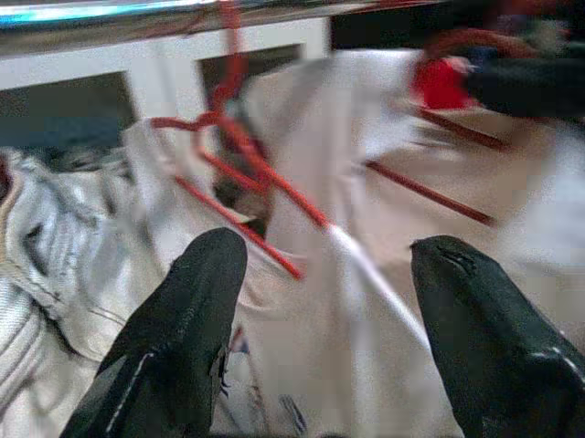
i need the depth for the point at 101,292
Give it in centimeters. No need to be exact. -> Roughly 22 centimeters.
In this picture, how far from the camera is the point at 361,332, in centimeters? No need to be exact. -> Roughly 18 centimeters.
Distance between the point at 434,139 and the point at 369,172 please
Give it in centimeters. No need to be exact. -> Roughly 5 centimeters.
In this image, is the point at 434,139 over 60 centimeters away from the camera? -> No.
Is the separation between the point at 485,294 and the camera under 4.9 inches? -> Yes.
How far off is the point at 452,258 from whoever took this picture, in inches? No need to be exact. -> Roughly 3 inches.
